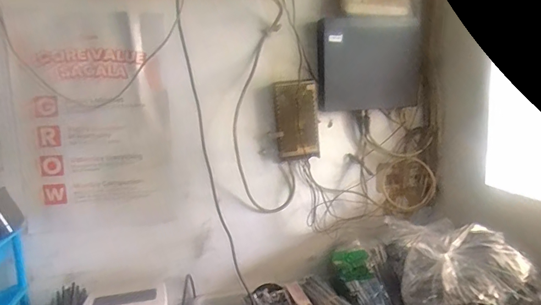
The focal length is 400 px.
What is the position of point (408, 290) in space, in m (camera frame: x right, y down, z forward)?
(0.294, 0.294, 0.841)

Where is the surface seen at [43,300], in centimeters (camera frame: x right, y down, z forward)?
(-55.0, 35.7, 95.9)

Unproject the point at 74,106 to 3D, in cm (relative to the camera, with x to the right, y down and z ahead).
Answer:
(-45.1, -10.6, 91.1)

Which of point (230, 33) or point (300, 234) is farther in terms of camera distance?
point (300, 234)

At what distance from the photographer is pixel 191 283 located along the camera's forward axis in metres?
1.034

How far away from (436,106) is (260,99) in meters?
0.499

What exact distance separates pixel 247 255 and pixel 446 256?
0.500 m

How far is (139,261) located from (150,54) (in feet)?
1.691

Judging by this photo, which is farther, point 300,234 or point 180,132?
point 300,234

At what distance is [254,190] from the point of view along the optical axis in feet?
3.463

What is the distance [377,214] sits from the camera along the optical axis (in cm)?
113.0

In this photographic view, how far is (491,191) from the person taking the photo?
3.243 feet

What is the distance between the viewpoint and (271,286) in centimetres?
106.5

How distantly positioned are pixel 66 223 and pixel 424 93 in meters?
0.990

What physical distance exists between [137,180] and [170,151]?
0.105 m

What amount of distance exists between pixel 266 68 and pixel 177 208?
0.420m

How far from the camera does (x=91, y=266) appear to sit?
98.3cm

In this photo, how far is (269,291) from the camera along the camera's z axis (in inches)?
40.64

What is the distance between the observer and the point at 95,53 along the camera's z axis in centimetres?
89.6

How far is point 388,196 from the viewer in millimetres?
1135
